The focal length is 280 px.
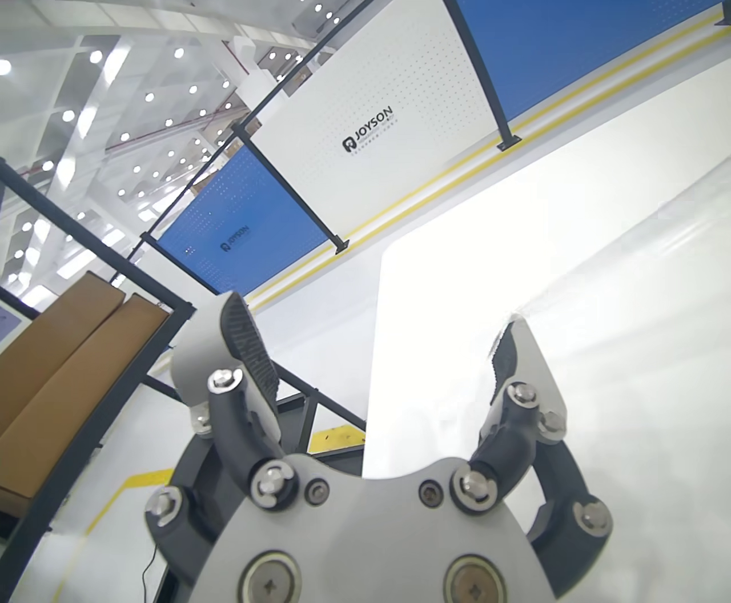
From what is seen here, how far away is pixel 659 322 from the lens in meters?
0.16

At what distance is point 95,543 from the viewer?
1.52 meters

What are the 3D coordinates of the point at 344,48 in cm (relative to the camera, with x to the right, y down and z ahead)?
(-17.3, -149.2, 153.8)

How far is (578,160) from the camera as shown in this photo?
0.31m

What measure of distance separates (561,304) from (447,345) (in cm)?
9.9

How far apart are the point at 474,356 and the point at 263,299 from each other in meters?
2.70

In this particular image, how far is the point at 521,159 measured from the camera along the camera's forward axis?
1.57 m

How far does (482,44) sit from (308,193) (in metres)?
1.46

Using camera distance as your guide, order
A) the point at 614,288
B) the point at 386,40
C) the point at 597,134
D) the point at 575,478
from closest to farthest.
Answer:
1. the point at 575,478
2. the point at 614,288
3. the point at 597,134
4. the point at 386,40

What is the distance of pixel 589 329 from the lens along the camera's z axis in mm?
190

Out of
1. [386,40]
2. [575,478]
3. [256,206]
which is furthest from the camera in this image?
[256,206]

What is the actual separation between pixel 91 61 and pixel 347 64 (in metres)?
4.64

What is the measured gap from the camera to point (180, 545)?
66mm

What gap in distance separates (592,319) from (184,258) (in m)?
2.99

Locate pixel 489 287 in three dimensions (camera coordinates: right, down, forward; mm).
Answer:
(118, -14, 276)

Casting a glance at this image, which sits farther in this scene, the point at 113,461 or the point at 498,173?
the point at 113,461

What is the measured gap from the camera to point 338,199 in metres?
2.16

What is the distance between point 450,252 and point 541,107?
6.583 ft

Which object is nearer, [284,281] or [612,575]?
[612,575]

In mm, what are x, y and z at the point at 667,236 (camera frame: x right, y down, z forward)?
(227, -50, 193)

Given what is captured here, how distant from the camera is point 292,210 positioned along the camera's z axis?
217.7cm

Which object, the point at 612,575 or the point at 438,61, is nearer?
the point at 612,575

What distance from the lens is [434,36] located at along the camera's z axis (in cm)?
146.7
